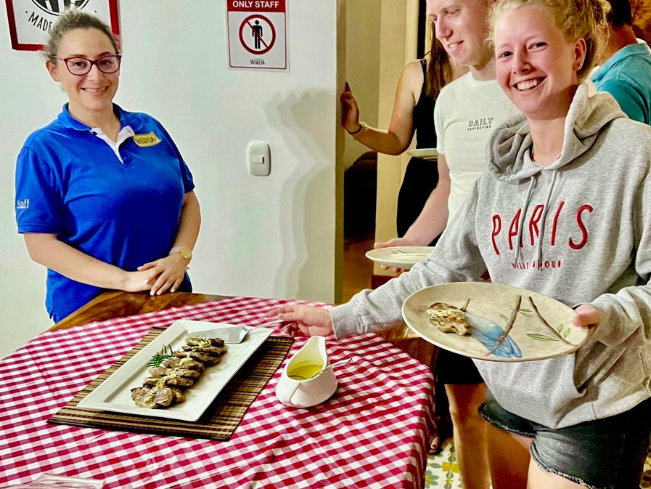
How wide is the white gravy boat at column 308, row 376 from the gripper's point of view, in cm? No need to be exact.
9 cm

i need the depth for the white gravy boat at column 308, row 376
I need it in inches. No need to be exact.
60 in

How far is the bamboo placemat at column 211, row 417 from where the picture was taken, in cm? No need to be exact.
143 cm

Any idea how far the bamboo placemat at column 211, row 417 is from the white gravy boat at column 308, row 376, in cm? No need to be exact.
19 cm

